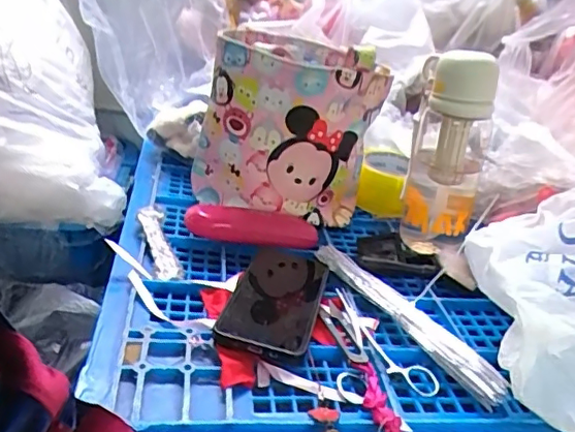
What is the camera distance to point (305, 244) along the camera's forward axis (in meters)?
0.640

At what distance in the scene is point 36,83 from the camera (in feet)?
2.846

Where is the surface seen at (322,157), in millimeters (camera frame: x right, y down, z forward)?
(39, -64, 637)

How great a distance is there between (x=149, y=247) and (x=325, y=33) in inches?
17.80

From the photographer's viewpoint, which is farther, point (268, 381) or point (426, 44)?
point (426, 44)

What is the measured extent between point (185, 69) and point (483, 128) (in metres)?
0.409

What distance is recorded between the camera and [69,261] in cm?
96.4

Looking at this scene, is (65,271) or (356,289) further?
(65,271)

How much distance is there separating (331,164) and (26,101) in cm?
49.6

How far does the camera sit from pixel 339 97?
0.615 metres

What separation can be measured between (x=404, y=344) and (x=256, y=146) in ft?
0.850

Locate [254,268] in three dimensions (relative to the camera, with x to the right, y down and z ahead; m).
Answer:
(-0.039, 0.062, 0.687)

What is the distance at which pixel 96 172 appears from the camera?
91.3cm

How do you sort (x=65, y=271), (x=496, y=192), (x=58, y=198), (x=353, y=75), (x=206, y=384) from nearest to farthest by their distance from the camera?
(x=206, y=384) → (x=353, y=75) → (x=496, y=192) → (x=58, y=198) → (x=65, y=271)

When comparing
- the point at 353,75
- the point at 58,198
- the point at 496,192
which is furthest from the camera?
the point at 58,198

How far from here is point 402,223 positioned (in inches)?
28.44

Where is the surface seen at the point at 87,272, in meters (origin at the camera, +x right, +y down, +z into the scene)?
(-0.342, 0.096, 0.988)

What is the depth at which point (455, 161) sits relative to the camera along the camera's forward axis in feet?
2.122

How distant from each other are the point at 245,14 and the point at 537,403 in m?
0.678

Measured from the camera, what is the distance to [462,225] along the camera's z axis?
69.6 cm

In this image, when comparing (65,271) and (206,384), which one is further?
(65,271)

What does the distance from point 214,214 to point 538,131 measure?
36.7 centimetres

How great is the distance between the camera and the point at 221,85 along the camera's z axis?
2.039 feet
